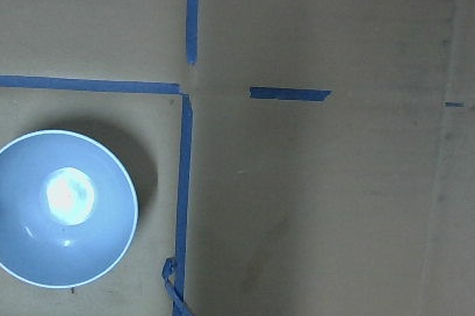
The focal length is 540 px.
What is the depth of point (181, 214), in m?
0.502
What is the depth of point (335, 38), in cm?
47.8
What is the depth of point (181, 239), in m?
0.506
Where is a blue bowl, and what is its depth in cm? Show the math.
Location: (56, 208)
Edge pixels: (56, 130), (56, 287)
Span in the image = 287 − 130 = 157 px
Physical span ≈ 13.6 cm
Depth = focal length × physical span / span in the image = 540 × 13.6 / 157 = 46.8 cm
